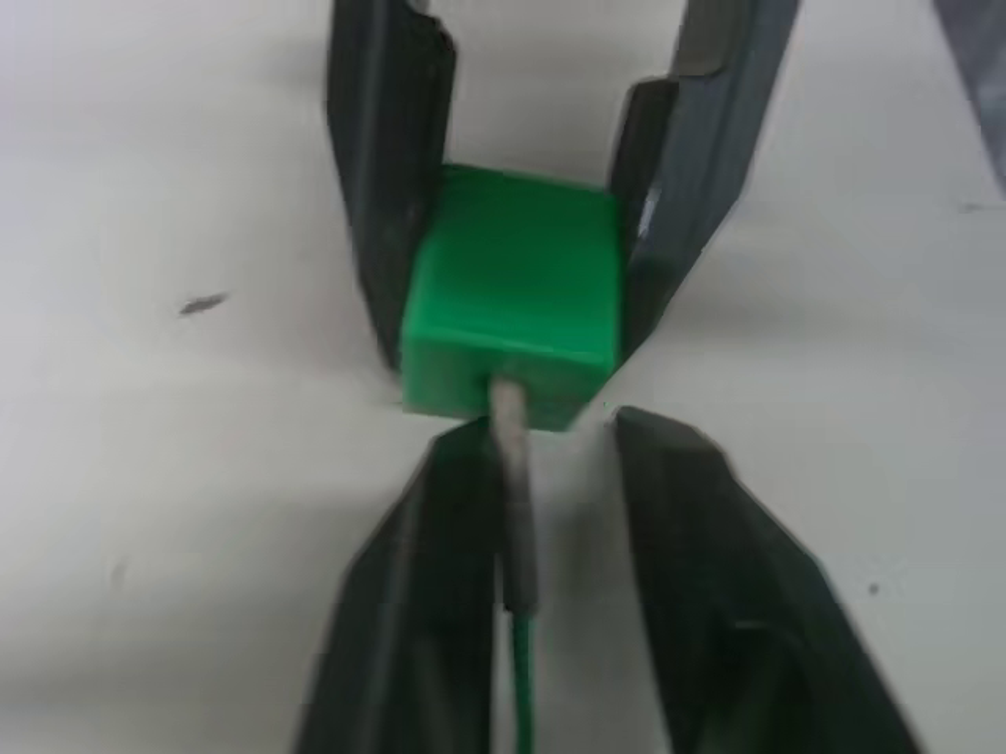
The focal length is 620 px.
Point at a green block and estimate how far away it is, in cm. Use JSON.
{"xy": [514, 294], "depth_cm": 8.4}
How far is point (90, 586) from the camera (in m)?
0.09
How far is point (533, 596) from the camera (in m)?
0.08
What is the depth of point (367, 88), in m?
0.08
